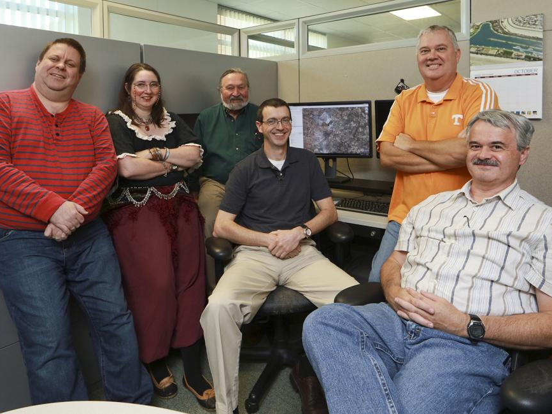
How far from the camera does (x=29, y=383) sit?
5.33 ft

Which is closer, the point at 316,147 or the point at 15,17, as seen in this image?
the point at 316,147

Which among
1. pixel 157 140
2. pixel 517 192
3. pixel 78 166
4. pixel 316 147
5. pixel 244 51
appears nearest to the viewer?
pixel 517 192

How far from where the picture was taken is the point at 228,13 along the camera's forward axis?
750 centimetres

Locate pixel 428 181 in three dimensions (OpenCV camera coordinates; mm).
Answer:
(568, -96, 1802)

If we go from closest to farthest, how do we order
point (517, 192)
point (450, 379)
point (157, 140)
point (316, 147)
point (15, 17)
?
point (450, 379)
point (517, 192)
point (157, 140)
point (316, 147)
point (15, 17)

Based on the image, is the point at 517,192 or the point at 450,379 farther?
the point at 517,192

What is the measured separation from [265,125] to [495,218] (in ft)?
3.43

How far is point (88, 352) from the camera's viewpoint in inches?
78.6

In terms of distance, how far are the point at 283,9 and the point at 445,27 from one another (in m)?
6.36

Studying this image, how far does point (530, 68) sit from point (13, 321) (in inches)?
89.9

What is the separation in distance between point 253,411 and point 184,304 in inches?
20.0

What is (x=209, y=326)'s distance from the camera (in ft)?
5.53

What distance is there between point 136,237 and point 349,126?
125cm

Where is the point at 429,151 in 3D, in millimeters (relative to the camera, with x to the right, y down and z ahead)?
(549, -199, 1736)

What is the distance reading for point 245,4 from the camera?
24.0 ft

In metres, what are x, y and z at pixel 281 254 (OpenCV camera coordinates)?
(0.02, 0.19, 1.96)

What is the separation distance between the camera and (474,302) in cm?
131

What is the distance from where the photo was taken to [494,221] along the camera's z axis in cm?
137

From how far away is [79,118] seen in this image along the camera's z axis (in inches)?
70.8

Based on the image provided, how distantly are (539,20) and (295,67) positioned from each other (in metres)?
1.35

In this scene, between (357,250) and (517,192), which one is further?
(357,250)

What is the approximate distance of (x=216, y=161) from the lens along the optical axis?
248 cm
